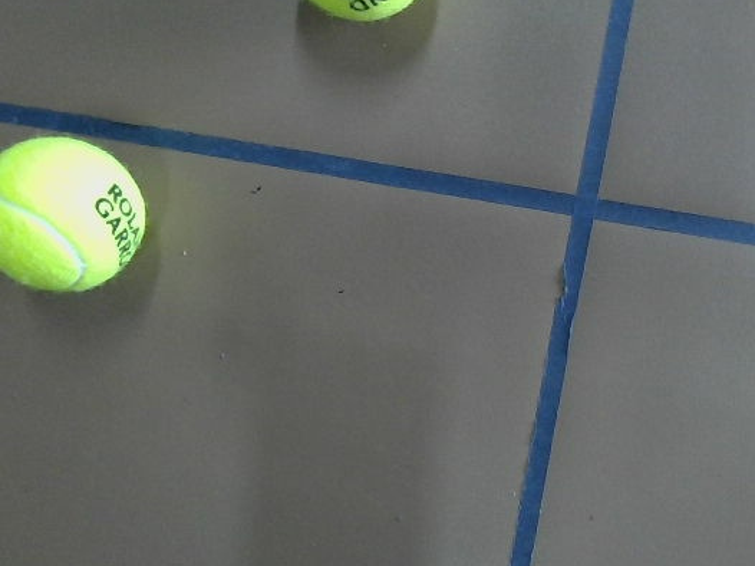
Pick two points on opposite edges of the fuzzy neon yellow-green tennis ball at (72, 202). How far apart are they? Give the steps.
Actual span ≈ 6.5 cm
Edge pixels: (72, 140), (72, 290)
Apparent span = 290 - 140 = 150 px
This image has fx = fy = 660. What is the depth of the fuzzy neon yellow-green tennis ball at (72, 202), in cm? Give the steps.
Depth = focal length × actual span / apparent span = 660 × 6.5 / 150 = 28.6 cm
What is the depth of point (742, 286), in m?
0.314
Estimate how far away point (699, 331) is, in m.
0.315
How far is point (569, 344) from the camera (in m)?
0.319
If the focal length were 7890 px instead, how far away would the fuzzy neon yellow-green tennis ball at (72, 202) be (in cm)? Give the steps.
Depth = focal length × actual span / apparent span = 7890 × 6.5 / 150 = 341.9 cm
